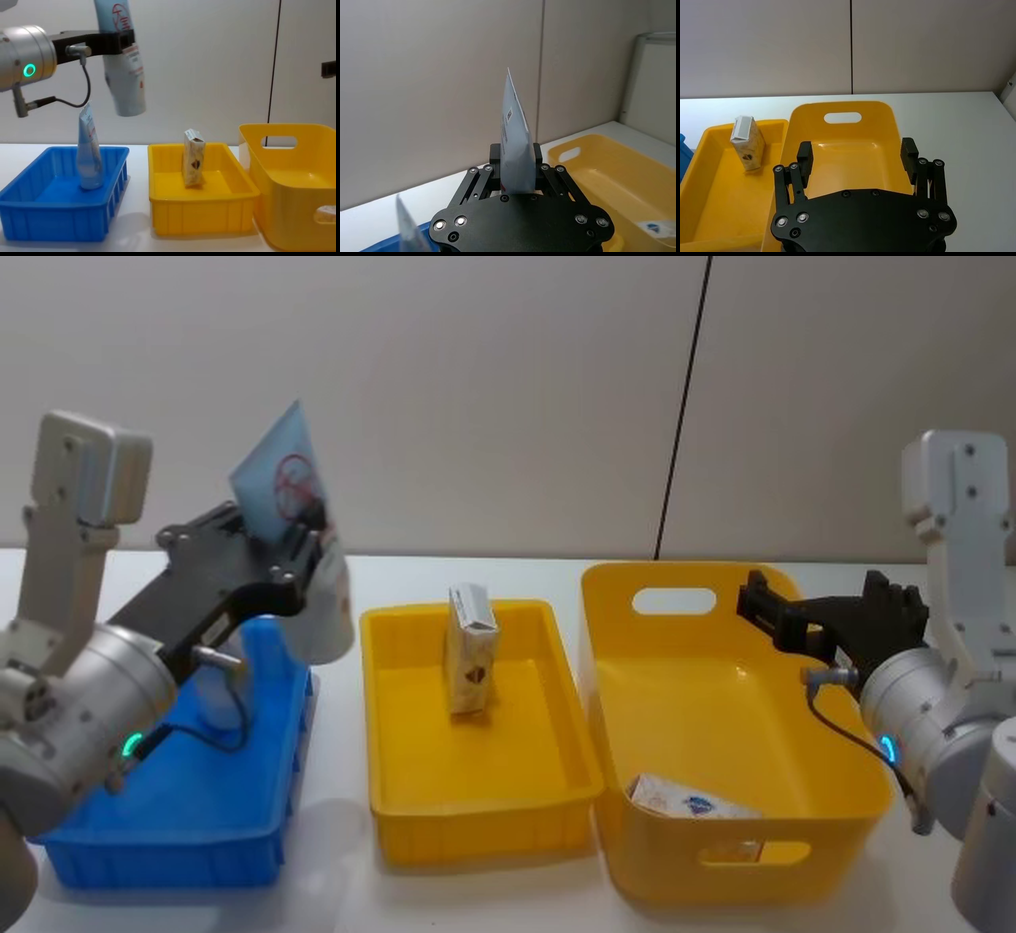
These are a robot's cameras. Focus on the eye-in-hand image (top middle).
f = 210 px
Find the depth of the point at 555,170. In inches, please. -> 6.1in, roughly.
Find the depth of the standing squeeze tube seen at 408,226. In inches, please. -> 11.4in, roughly.
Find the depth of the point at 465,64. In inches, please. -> 20.0in, roughly.
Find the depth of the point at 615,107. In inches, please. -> 37.7in, roughly.
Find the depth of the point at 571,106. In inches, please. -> 31.3in, roughly.
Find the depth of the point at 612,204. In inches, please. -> 20.7in, roughly.
